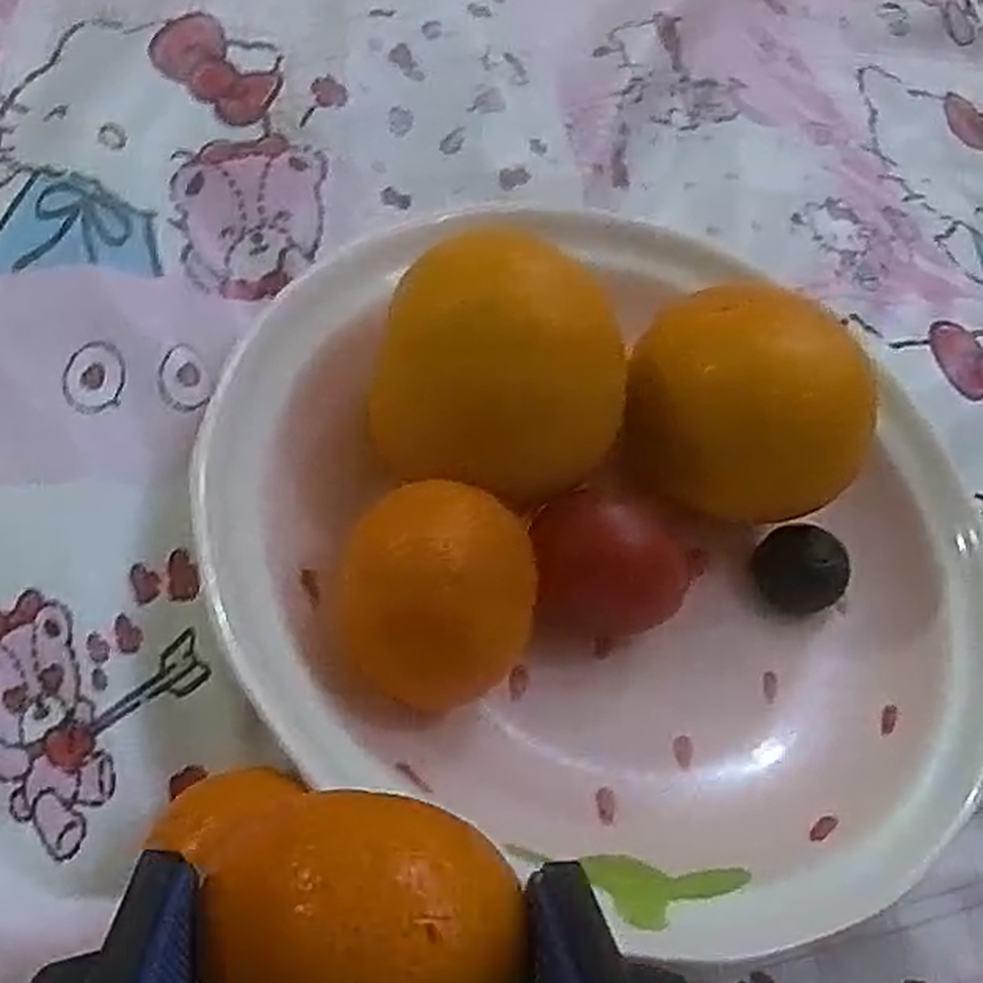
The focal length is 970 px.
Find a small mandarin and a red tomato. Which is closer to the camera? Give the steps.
Small mandarin: pixel (432, 591), depth ≈ 17.7 cm
Red tomato: pixel (613, 559), depth ≈ 19.8 cm
Depths: 17.7 < 19.8
Closer to the camera: small mandarin
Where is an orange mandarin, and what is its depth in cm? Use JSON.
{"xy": [361, 960], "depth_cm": 10.4}
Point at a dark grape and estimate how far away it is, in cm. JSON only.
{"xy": [804, 567], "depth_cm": 22.0}
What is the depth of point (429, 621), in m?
0.177
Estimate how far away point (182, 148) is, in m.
0.248
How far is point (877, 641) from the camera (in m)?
0.220
